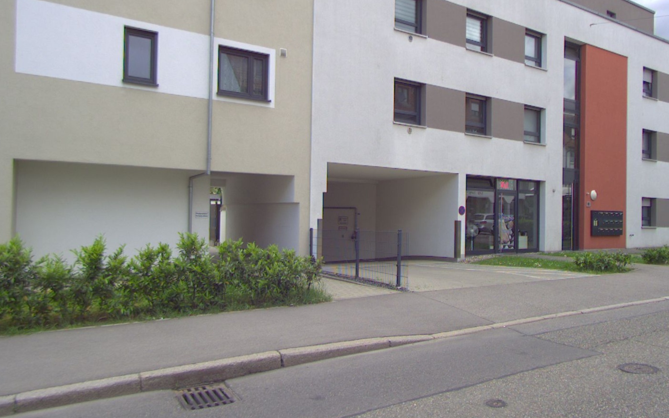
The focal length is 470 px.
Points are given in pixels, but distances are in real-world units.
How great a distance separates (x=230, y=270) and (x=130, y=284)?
4.50 ft

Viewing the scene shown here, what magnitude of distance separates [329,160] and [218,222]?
36.5 feet

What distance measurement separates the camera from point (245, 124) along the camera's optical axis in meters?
11.9

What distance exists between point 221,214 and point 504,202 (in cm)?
1270

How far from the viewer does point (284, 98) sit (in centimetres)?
1248

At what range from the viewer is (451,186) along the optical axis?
623 inches

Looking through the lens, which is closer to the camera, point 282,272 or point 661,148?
point 282,272

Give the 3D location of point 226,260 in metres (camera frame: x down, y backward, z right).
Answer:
(0.75, -7.02, -1.61)

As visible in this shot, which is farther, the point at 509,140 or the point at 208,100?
the point at 509,140

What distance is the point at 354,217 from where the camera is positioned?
20611 mm

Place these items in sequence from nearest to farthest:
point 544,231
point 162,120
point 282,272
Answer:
point 282,272
point 162,120
point 544,231

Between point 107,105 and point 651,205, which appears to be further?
point 651,205

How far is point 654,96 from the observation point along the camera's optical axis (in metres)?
22.4

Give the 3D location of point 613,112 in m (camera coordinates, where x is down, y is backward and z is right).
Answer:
(-4.09, -20.69, 12.30)

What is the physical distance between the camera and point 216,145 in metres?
11.5

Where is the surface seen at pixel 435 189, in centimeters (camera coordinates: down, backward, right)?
(-65, -1655, 356)

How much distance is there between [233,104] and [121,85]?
8.43 ft

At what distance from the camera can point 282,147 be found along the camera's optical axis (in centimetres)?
1245

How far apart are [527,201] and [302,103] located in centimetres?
1143

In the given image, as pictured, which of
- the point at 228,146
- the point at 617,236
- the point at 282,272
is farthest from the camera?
the point at 617,236

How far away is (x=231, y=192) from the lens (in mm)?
18235

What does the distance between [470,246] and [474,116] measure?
199 inches

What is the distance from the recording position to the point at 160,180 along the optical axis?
474 inches
